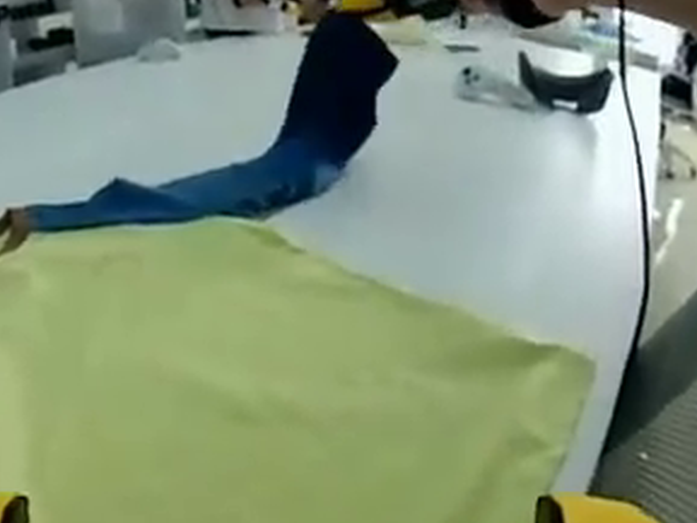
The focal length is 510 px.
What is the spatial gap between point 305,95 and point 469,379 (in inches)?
12.16

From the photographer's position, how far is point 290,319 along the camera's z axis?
28.3 cm

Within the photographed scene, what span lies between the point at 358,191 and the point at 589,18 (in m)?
3.577

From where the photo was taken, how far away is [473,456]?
20.8cm

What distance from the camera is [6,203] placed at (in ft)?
1.326

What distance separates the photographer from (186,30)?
233.7cm

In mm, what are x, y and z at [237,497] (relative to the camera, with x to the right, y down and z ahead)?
(-42, 94, 184)

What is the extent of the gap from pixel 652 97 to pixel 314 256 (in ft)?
3.665

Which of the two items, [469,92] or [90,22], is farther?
[90,22]

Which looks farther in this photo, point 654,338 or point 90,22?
point 90,22

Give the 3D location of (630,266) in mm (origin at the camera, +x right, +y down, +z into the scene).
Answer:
(222, 2, 358)

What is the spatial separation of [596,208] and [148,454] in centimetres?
42.8

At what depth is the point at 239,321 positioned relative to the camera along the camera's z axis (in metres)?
0.278

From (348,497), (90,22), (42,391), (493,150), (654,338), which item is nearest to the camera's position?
(348,497)

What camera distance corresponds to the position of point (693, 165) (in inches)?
123.52

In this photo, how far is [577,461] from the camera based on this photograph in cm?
20.6

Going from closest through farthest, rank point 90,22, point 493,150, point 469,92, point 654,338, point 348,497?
1. point 348,497
2. point 654,338
3. point 493,150
4. point 469,92
5. point 90,22

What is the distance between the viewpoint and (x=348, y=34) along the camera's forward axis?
1.357 feet

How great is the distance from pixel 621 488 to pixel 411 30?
151.5 cm

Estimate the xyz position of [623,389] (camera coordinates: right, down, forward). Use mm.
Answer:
(165, 72, 264)

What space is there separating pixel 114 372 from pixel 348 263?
16.6cm

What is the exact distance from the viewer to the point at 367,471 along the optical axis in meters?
0.200
